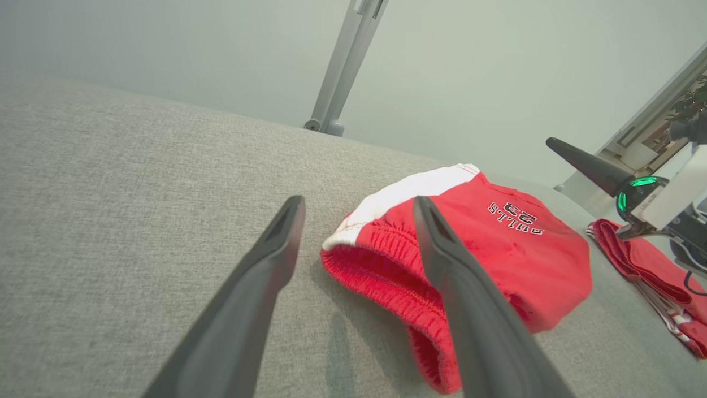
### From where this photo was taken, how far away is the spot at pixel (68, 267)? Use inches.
4.6 inches

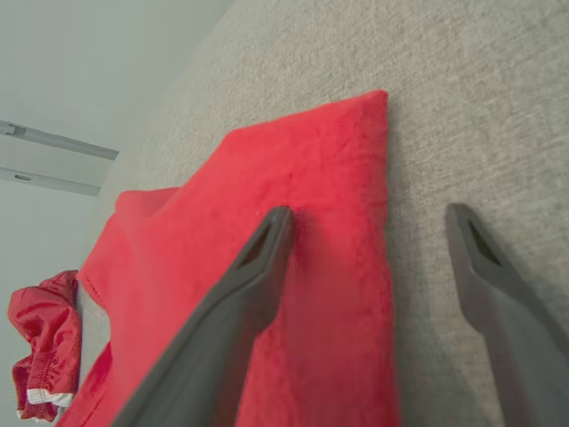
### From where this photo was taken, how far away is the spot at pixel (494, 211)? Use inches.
3.3 inches

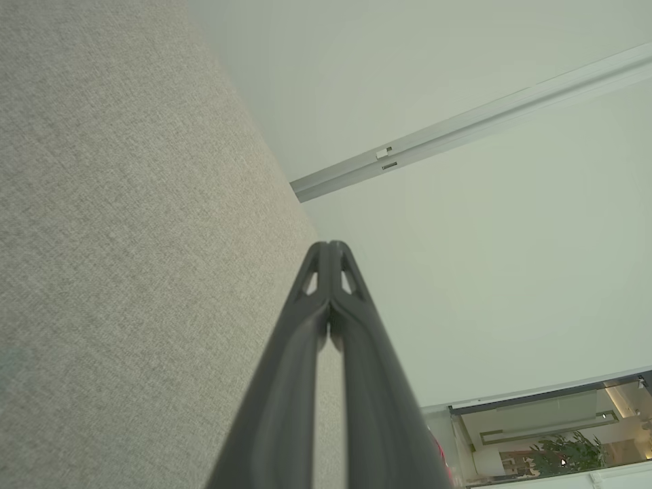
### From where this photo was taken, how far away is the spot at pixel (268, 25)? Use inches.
24.1 inches

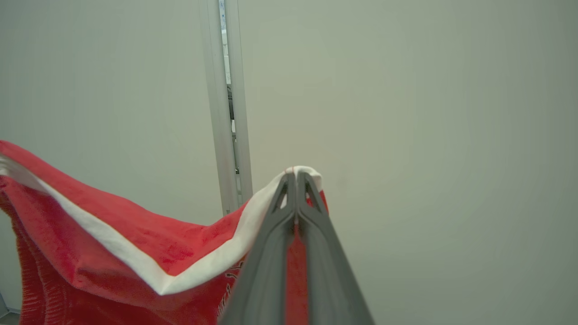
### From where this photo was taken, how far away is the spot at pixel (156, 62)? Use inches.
19.6 inches

